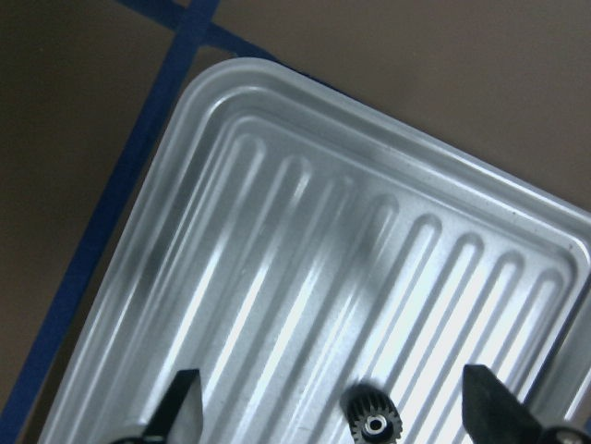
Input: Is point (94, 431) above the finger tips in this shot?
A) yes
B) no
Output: B) no
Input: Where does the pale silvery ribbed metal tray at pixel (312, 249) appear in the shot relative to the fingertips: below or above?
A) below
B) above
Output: B) above
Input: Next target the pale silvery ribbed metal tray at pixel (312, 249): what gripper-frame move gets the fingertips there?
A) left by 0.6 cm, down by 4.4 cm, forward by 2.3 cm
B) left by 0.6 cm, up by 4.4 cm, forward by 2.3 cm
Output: B) left by 0.6 cm, up by 4.4 cm, forward by 2.3 cm
